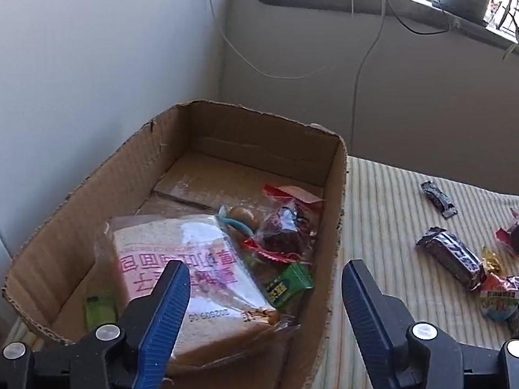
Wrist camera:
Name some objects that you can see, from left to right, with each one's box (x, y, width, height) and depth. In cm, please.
- green snack package: [85, 292, 33, 39]; 19.0 cm
- white plastic bread package: [104, 214, 185, 161]; 16.8 cm
- red candy package: [243, 185, 80, 78]; 23.4 cm
- green snack package: [265, 262, 48, 48]; 21.3 cm
- colorful candy wrapper: [417, 227, 69, 63]; 27.5 cm
- colorful candy wrapper: [421, 181, 37, 38]; 34.6 cm
- colorful candy wrapper: [481, 246, 23, 30]; 26.8 cm

